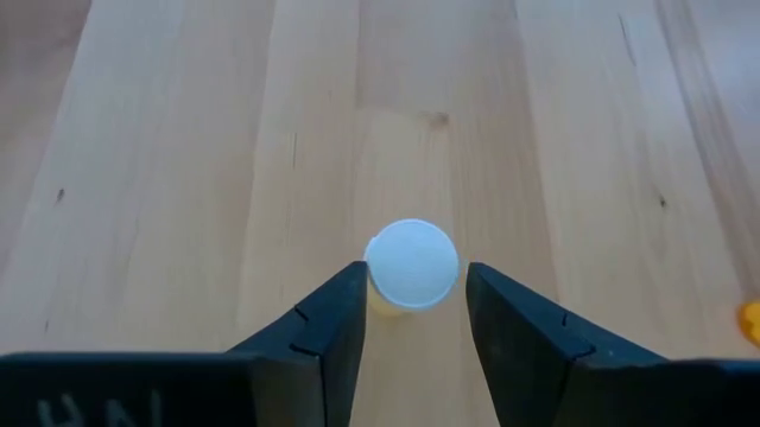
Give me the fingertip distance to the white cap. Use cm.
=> 1 cm.
